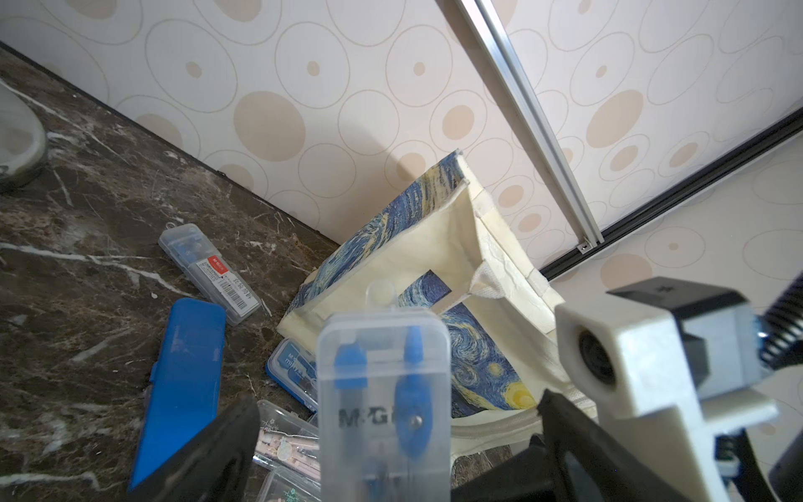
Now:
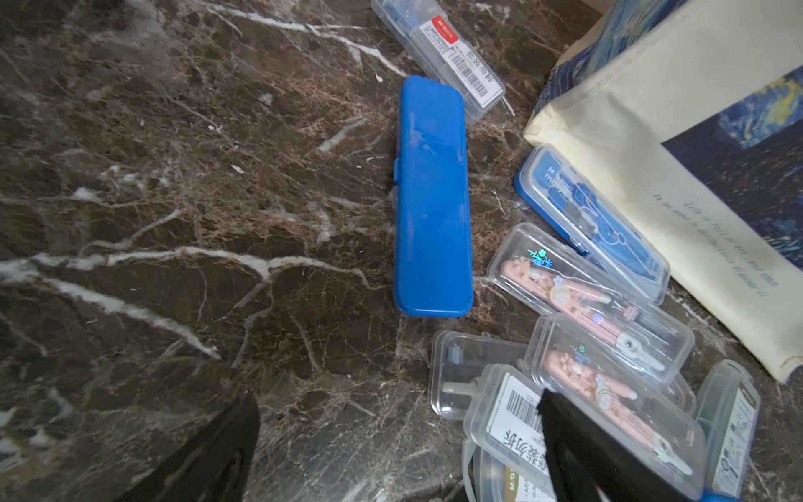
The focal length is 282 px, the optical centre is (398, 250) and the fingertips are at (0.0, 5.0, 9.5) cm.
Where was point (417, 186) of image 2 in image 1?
[171, 384]
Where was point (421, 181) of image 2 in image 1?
[176, 379]
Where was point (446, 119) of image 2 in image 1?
[207, 328]
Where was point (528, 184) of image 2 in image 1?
[273, 367]
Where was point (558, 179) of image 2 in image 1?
[296, 361]
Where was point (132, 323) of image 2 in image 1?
out of view
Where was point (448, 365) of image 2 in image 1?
out of view
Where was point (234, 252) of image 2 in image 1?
out of view
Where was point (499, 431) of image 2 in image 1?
out of view
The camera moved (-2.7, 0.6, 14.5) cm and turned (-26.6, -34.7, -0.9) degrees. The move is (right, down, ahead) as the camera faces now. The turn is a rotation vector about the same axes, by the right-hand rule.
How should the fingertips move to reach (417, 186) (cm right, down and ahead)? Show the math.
Same point in image 1: (171, 384)
Lens distortion: small, but non-square pixels can throw off triangulation
Depth ≈ 18.4 cm
Right of the camera ≈ 1.3 cm
Down from the camera ≈ -3.9 cm
Offset = (right, down, depth) - fingertips = (1.3, -3.9, 18.4) - (0.0, 5.0, 9.5) = (1.3, -8.9, 8.9) cm
Between the fingers? no
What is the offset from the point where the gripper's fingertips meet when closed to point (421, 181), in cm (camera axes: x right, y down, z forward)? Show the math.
Same point in image 1: (176, 379)
Lens distortion: small, but non-square pixels can throw off triangulation
Depth ≈ 18.6 cm
Right of the camera ≈ 1.5 cm
Down from the camera ≈ -4.3 cm
Offset = (right, down, depth) - fingertips = (1.5, -4.3, 18.6) - (0.0, 5.0, 9.5) = (1.5, -9.3, 9.1) cm
Between the fingers? no
